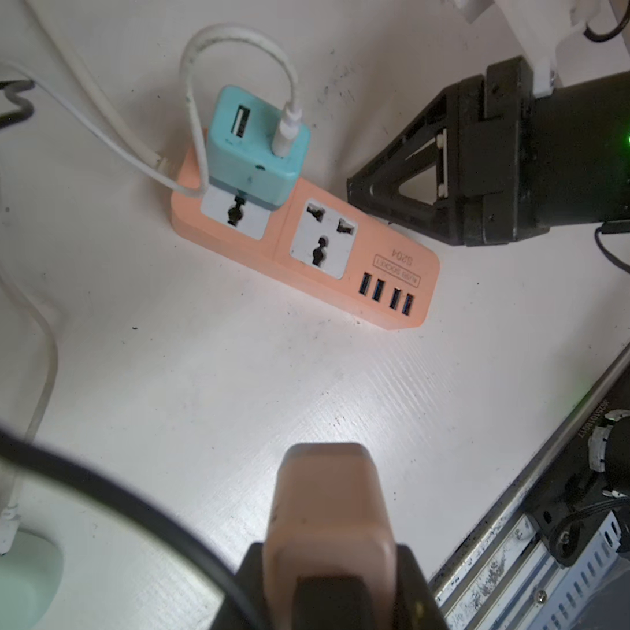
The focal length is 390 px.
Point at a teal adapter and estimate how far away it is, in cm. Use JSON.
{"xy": [258, 174], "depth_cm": 16.9}
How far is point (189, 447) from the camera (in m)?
0.223
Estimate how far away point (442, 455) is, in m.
0.286
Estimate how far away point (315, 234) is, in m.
0.216
